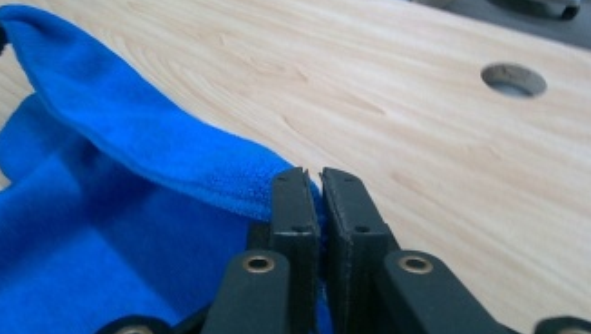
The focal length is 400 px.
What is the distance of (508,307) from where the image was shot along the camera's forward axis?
196mm

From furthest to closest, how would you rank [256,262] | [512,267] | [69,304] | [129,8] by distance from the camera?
[129,8], [512,267], [69,304], [256,262]

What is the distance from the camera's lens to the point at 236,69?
0.343 meters

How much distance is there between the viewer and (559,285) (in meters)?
0.204

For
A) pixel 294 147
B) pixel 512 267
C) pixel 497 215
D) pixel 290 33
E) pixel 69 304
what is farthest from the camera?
pixel 290 33

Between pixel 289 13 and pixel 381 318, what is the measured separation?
395mm

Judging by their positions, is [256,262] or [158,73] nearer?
[256,262]

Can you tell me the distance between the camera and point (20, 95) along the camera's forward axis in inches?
12.58

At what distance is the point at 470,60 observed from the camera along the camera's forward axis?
0.352 meters

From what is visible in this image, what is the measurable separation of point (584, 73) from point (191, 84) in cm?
32.8

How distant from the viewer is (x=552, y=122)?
0.963 feet

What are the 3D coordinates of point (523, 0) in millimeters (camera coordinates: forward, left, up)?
(1711, -958, 700)

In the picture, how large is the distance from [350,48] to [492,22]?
58.61 inches

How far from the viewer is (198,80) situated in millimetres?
332

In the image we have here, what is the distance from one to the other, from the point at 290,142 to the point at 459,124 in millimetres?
124

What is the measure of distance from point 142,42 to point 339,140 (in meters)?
0.229

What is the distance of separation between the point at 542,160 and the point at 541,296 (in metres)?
0.104

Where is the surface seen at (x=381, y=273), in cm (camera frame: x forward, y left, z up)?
(6.9, -1.5, -1.9)

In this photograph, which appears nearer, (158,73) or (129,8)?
(158,73)

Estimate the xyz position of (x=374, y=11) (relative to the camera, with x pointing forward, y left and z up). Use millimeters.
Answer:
(420, -82, 163)

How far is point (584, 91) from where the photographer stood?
1.051ft

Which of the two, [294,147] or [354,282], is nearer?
[354,282]

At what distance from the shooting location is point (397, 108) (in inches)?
12.01
